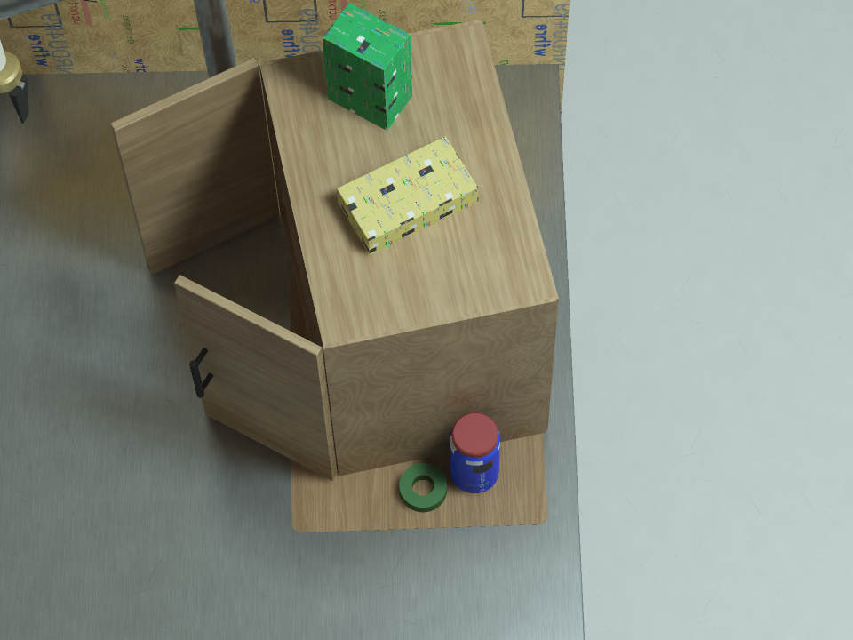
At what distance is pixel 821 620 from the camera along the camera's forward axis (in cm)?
431.8

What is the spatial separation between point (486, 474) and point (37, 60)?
0.990m

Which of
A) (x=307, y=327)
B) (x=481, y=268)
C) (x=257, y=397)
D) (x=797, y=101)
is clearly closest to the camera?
(x=481, y=268)

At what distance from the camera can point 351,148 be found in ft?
10.560

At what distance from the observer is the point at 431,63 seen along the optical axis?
10.743ft

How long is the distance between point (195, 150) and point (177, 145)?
0.143 ft

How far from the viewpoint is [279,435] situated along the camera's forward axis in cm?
342.6

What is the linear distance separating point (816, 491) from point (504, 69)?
1129mm

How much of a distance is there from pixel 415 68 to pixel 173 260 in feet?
1.844

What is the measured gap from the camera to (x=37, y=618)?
3394 mm

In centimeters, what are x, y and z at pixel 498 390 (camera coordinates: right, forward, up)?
(10.0, 333.3, -9.8)

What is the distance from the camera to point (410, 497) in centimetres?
344.5

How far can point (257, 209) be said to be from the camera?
3615 millimetres

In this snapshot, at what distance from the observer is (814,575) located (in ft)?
14.288

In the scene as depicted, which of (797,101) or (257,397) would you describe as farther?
(797,101)

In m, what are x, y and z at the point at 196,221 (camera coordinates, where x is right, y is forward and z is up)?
(-0.339, 3.555, 0.145)
